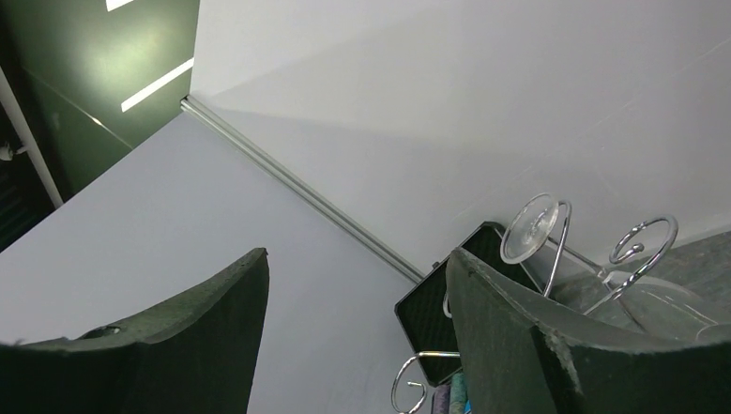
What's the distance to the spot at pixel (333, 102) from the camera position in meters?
0.826
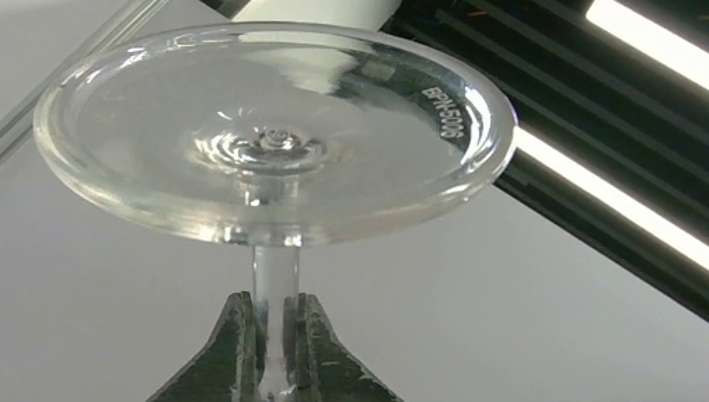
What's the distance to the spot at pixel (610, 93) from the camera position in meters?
2.072
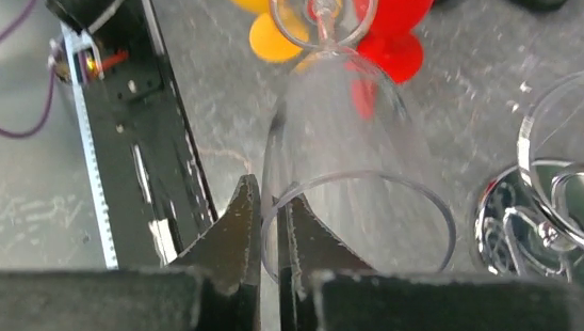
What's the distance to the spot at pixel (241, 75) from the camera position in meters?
0.541
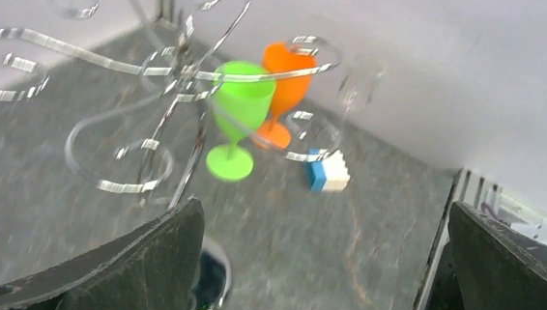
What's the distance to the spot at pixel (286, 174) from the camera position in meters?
0.700
